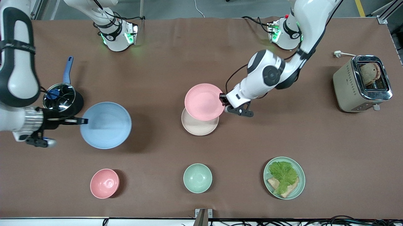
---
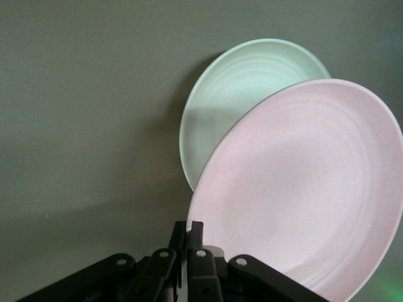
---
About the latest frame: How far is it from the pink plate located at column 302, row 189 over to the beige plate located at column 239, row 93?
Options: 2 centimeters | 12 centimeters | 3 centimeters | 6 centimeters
12 centimeters
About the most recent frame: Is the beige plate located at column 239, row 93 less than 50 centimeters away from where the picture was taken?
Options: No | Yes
Yes
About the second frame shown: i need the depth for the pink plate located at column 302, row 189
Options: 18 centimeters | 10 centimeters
18 centimeters
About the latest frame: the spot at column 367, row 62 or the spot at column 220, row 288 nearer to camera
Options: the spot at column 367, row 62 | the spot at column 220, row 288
the spot at column 220, row 288
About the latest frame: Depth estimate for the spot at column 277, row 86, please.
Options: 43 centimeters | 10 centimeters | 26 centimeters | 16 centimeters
26 centimeters
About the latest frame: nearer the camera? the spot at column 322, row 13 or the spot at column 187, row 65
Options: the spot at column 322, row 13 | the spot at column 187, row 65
the spot at column 187, row 65
